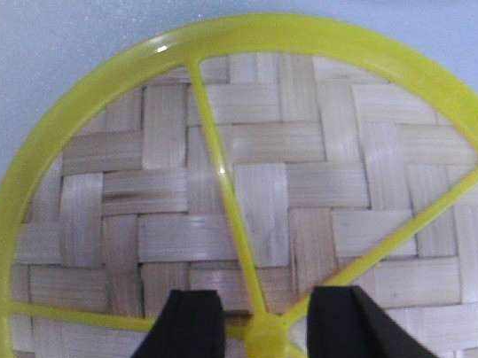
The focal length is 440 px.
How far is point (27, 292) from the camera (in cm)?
16.1
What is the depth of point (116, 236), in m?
0.15
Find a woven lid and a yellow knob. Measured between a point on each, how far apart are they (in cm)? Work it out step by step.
Woven lid: at (270, 190), depth ≈ 14.7 cm
Yellow knob: at (266, 340), depth ≈ 13.6 cm
Gap in the image plane ≈ 4.7 cm
Depth gap = 14.7 − 13.6 = 1.1 cm
Straight-line distance = √(gap in the image plane² + depth gap²) = √(4.7² + 1.1²) = 4.8 cm
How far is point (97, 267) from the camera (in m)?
0.15
